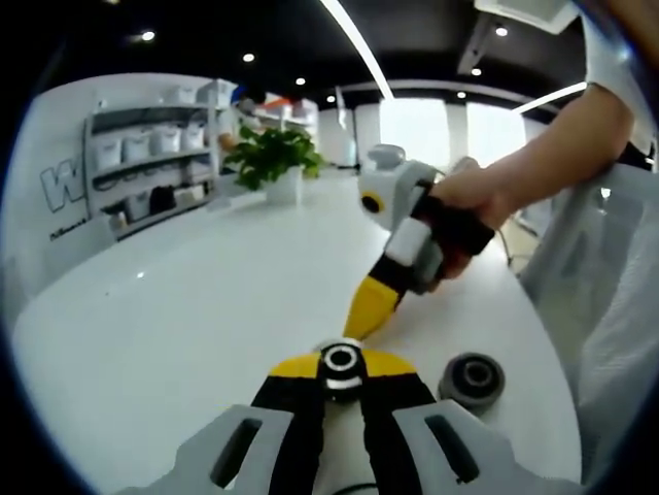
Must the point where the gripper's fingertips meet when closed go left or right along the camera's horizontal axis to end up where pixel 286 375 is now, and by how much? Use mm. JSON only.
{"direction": "left", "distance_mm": 25}

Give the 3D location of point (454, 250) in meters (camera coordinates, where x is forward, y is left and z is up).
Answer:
(0.170, -0.102, 0.002)

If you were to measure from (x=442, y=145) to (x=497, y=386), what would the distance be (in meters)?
5.31

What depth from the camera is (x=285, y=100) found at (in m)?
3.40

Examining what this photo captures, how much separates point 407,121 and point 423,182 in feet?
17.38

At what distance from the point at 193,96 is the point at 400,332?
2709 millimetres

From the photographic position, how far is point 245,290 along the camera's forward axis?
236mm

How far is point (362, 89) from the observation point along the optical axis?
3.95 m

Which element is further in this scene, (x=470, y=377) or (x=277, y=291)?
(x=277, y=291)

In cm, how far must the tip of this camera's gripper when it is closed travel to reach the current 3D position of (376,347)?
4.6

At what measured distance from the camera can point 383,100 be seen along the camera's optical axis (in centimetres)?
425.3

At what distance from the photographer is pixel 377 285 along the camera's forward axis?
139 millimetres

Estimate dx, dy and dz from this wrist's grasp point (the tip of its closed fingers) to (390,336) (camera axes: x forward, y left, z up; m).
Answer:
(0.044, -0.039, -0.008)

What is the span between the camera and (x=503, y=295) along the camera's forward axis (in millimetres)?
184

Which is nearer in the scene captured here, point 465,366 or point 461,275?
point 465,366

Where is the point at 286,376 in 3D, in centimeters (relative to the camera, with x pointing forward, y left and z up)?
(8.2, 2.1, -5.4)

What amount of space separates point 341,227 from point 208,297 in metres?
0.29

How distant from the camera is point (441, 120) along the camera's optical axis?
12.903 ft

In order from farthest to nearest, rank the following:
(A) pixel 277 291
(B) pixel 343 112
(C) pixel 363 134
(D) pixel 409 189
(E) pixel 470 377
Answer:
(C) pixel 363 134 → (B) pixel 343 112 → (A) pixel 277 291 → (D) pixel 409 189 → (E) pixel 470 377

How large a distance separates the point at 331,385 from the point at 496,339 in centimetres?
13.8

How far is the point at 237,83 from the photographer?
242.8 centimetres

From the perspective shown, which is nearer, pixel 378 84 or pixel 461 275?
pixel 461 275

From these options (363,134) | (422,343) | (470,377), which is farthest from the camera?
(363,134)

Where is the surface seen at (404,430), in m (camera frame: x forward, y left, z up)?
(0.047, -0.020, -0.053)

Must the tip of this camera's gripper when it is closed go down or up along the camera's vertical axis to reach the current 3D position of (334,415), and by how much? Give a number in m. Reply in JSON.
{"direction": "down", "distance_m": 0.035}

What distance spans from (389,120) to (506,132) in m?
2.85

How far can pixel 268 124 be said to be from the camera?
121.72 inches
